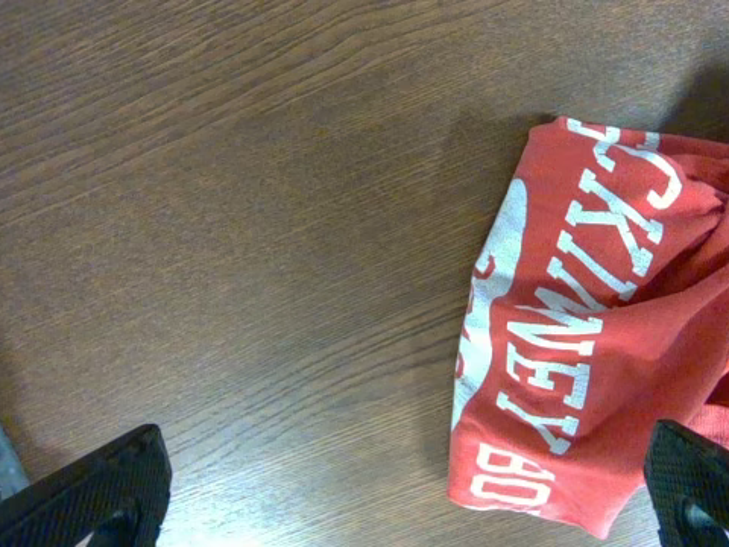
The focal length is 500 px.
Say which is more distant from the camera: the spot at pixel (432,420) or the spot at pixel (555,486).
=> The spot at pixel (432,420)
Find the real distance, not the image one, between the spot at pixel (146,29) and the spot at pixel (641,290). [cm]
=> 27.4 cm
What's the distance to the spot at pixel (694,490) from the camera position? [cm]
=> 7.5 cm
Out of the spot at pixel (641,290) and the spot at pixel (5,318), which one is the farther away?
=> The spot at pixel (5,318)
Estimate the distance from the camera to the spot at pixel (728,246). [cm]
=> 20.4 cm
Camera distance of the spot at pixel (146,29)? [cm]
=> 25.5 cm
